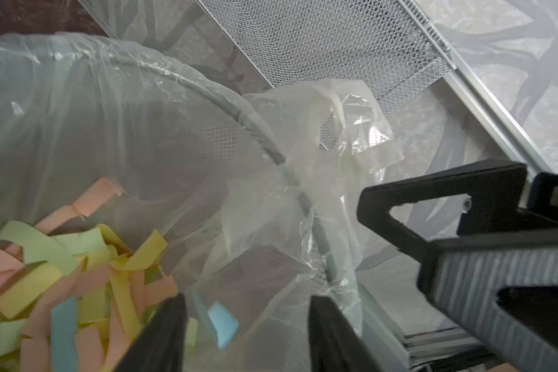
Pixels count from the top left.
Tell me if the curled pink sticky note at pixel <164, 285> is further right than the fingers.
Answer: no
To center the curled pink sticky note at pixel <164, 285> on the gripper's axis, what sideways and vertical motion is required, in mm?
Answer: The in-plane displacement from the gripper axis to the curled pink sticky note at pixel <164, 285> amounts to 86 millimetres left and 176 millimetres down.
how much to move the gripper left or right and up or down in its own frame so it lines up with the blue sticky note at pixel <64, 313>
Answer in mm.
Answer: To line the gripper up with the blue sticky note at pixel <64, 313> in its own frame, it should move 154 millimetres left and 145 millimetres down.
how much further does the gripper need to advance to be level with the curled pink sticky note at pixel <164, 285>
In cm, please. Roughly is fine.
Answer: The along-axis distance from the fingertips to the curled pink sticky note at pixel <164, 285> works out to 15 centimetres.
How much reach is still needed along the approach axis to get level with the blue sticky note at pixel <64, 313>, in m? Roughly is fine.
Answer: The blue sticky note at pixel <64, 313> lies ahead of the gripper tips, along the gripper axis, by 0.10 metres.
